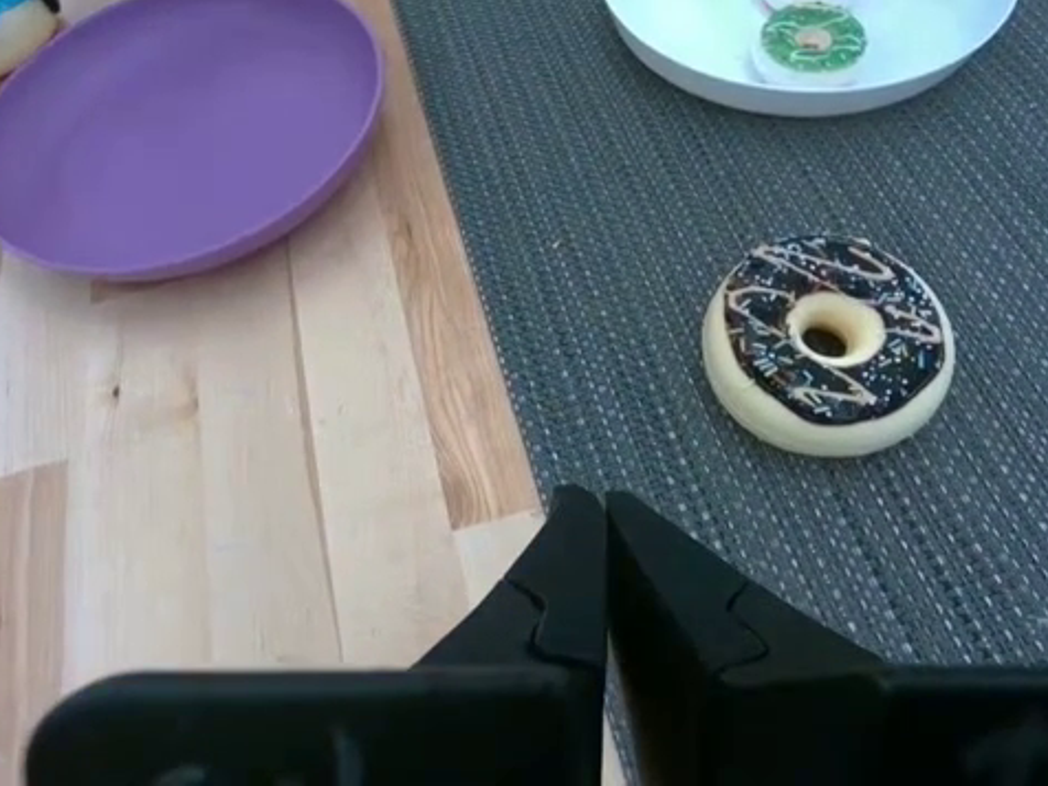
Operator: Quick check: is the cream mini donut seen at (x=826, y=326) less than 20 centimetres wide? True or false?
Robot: true
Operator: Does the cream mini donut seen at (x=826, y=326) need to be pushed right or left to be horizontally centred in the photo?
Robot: left
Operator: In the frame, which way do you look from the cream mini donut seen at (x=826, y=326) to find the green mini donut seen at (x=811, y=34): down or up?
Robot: up
